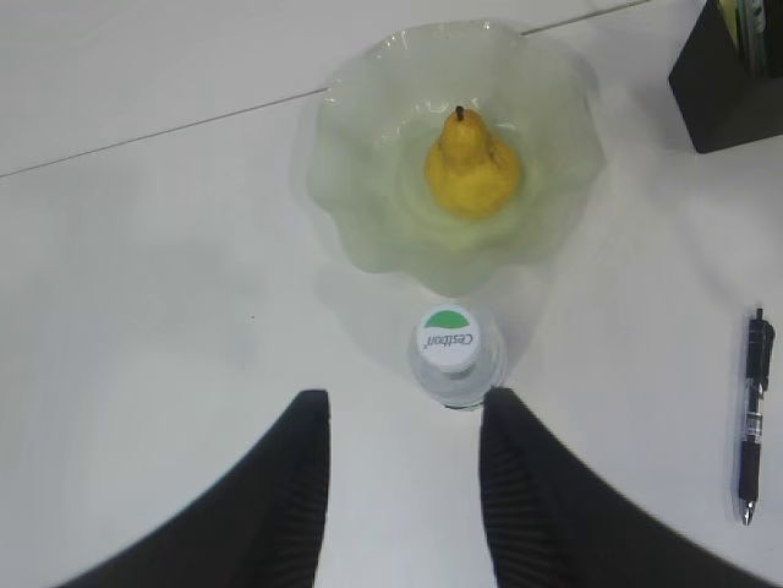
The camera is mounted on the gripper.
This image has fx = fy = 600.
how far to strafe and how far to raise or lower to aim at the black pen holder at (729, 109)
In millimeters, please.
Right by 225 millimeters and up by 29 millimeters.
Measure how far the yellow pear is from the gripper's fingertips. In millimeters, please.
332 millimeters.
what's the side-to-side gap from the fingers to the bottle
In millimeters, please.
Right by 28 millimeters.
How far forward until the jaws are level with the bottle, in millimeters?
156 millimeters.
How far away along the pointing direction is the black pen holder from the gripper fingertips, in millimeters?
326 millimeters.
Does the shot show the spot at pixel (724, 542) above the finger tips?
No.
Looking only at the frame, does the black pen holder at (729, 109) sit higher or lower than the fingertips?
Higher.
